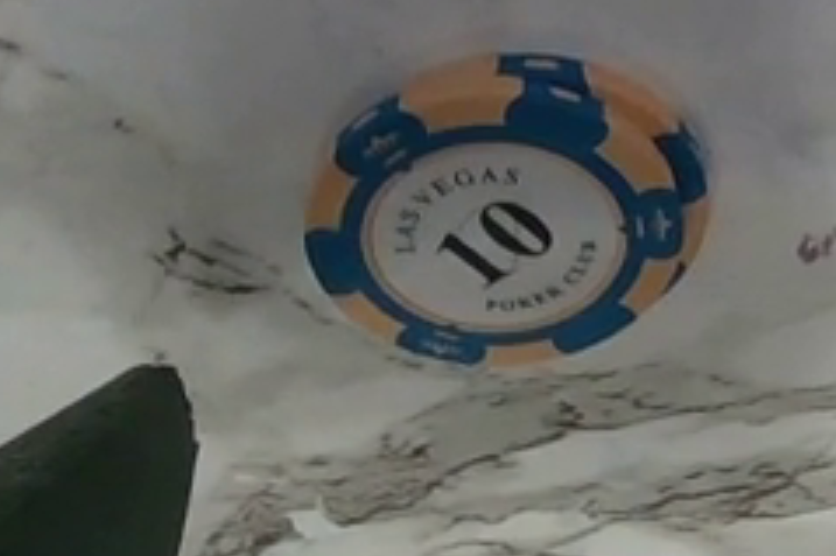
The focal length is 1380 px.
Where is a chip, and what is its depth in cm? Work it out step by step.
Location: (508, 208)
Endpoints: (309, 209), (704, 209)
Size in the image = 704 - 309 = 395 px
True size: about 4.3 cm
Depth = focal length * true size / size in the image = 1380 * 4.3 / 395 = 15.0 cm
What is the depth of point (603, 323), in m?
0.159
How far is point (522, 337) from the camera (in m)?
0.159
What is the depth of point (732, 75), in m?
0.140
